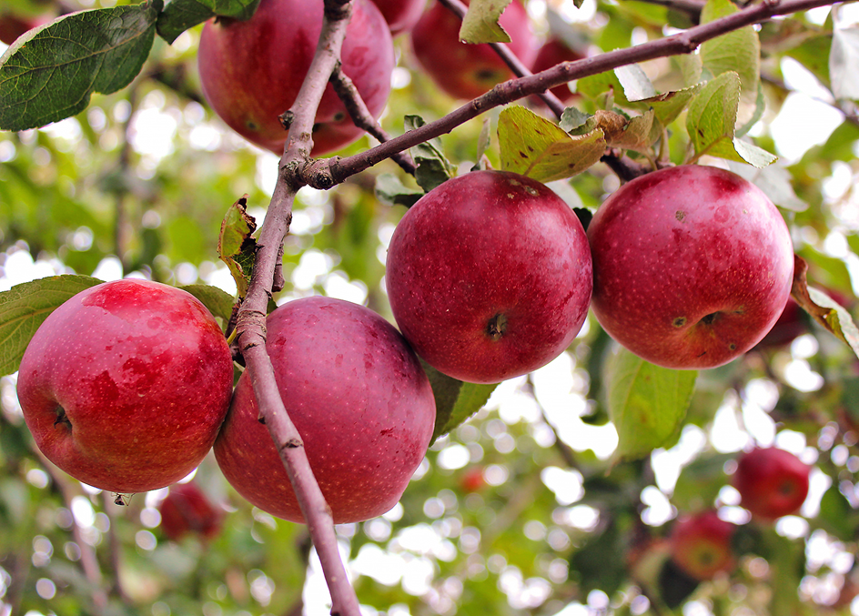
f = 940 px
From the camera, how far is the blurred apple in background @ 771,482 in mm? Leave out the unit. Answer: 762
Distance of the apple @ 333,411 relative to the blurred apple in background @ 771,482 in mm? Leave out the unit. Answer: 541
Does the apple @ 333,411 or the thin twig @ 365,116 sit farther from the camera? Answer: thin twig
Need the closer of the surface at 823,409 and the green leaf @ 544,146 to the camera. Answer: green leaf @ 544,146
Pick the nearer of the surface at 685,179 and the surface at 0,520. Answer: surface at 685,179
Using depth, how far is the green leaf @ 544,146 from the thin twig @ 365,116 in mm? Leave out the unit. Answer: 90
